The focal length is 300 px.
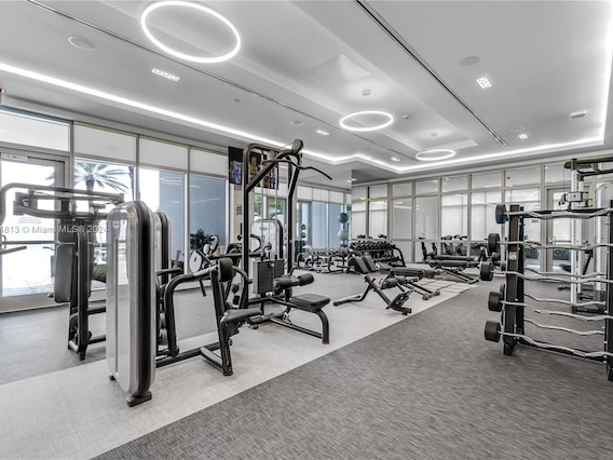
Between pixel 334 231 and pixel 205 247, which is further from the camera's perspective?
pixel 334 231

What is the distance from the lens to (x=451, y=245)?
35.1ft

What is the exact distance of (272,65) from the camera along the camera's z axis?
454cm

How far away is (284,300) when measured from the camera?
4.01 metres

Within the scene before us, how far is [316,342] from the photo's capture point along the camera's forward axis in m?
3.40

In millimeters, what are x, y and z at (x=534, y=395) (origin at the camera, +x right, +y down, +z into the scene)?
(1754, 1270, 2262)

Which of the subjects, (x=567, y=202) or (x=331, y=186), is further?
(x=331, y=186)

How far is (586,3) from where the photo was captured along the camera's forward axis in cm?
304

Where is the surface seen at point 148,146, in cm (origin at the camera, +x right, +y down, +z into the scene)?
(-338, -180, 659)

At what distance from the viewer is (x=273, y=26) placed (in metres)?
3.62

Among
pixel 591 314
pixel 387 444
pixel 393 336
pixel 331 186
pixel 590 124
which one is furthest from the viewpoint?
pixel 331 186

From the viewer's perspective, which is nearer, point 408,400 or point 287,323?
point 408,400

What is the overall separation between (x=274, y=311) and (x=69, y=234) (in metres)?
2.77

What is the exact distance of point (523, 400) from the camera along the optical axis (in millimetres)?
2209

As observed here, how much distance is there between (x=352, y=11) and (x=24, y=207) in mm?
3799

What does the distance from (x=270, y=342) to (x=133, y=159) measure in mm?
5139

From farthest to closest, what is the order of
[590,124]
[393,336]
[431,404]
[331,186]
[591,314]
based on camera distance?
[331,186] → [590,124] → [591,314] → [393,336] → [431,404]

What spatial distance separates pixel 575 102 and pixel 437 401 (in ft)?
20.4

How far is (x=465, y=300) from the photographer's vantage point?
5.42 m

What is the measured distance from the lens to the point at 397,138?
26.3ft

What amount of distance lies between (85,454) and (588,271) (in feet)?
27.8

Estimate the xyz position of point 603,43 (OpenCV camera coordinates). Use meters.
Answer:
(3.74, -2.34, 3.68)

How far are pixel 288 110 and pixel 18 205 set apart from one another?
14.0 ft
